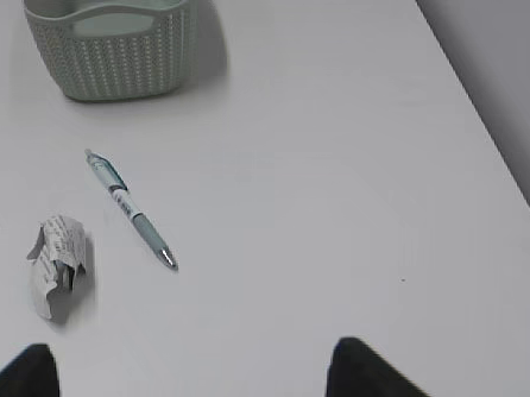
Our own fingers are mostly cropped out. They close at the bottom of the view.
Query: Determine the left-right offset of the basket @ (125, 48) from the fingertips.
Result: 0.049 m left
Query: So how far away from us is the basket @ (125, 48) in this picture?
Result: 0.485 m
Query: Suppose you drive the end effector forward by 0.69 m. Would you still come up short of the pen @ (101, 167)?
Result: no
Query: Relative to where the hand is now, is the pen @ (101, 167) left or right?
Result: left
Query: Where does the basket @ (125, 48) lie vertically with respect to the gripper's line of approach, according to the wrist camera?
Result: 0.035 m up
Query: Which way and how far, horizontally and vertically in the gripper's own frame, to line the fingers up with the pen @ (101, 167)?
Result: 0.070 m left, then 0.053 m down
